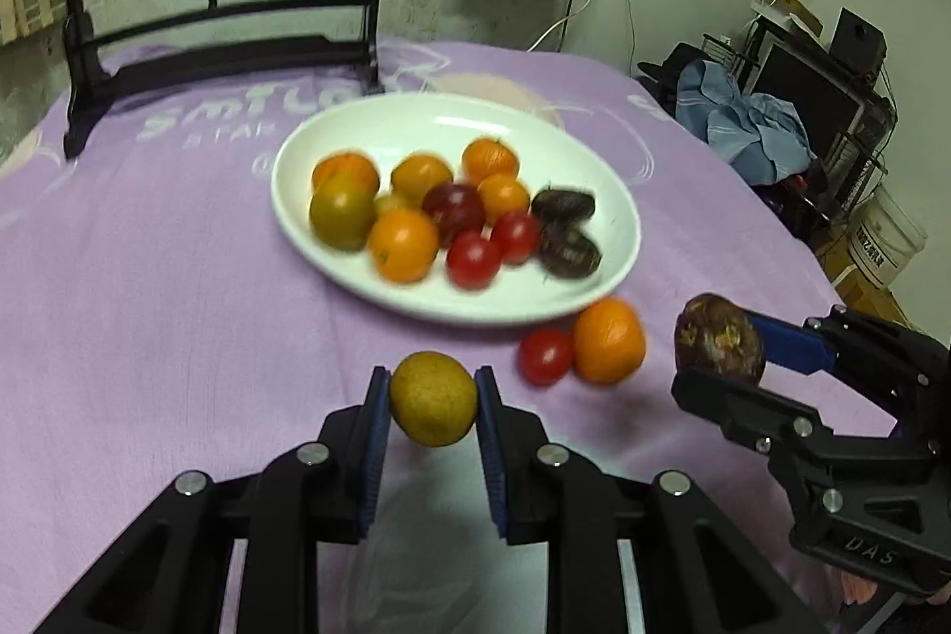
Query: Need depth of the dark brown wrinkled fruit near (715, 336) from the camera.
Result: That's 110 millimetres.
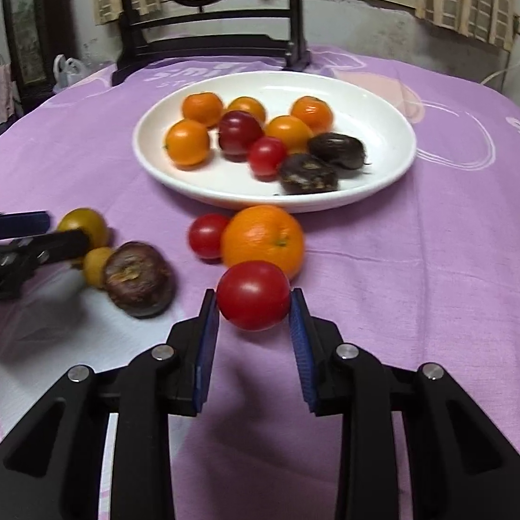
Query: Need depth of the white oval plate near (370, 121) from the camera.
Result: That's 271 millimetres.
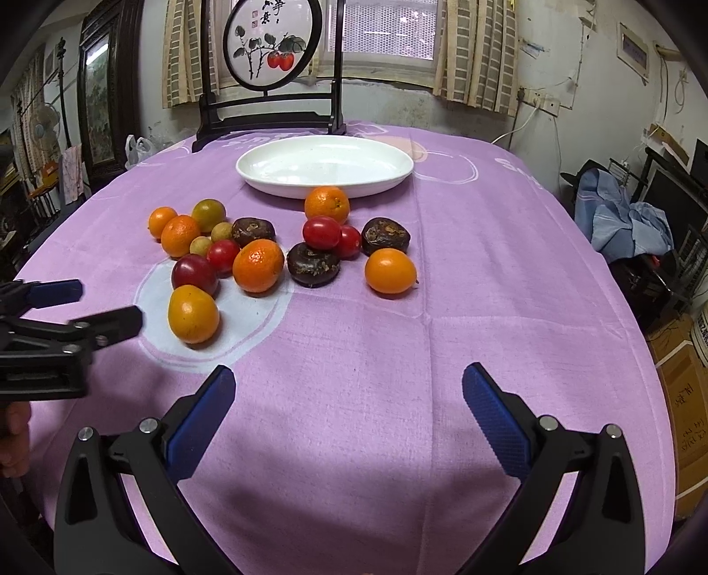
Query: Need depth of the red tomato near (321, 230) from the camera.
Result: That's 206 millimetres.
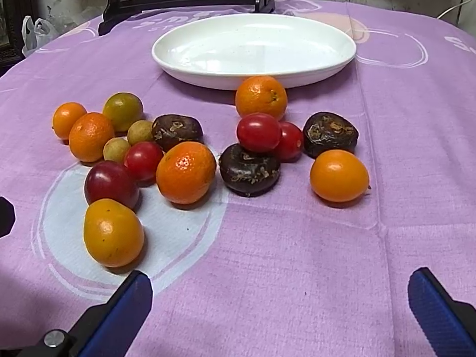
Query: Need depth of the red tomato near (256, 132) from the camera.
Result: That's 201 millimetres.
